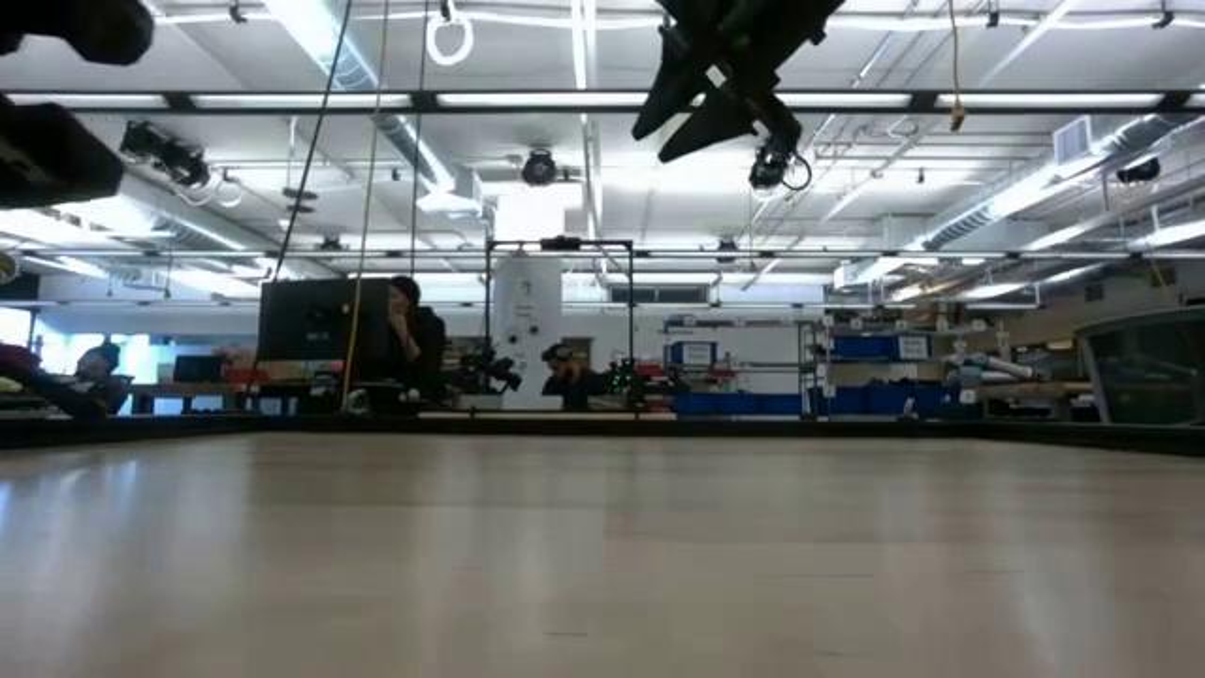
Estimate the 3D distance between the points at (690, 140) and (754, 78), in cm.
6.5
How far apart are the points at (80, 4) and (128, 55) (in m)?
0.033
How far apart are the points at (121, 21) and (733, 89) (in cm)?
38.6
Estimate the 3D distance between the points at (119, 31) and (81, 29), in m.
0.015
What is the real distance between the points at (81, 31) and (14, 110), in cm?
5.8
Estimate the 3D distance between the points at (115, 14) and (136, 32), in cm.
1.0
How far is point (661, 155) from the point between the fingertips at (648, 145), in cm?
1.7
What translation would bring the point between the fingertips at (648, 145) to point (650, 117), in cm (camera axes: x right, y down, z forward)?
-0.1, -1.2, -3.1
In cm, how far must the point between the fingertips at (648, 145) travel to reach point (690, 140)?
3.3
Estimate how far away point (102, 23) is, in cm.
24.2
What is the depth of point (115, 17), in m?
0.250
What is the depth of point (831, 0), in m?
0.420
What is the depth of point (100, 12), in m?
0.240
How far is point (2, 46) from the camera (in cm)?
25.1
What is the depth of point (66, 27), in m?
0.244
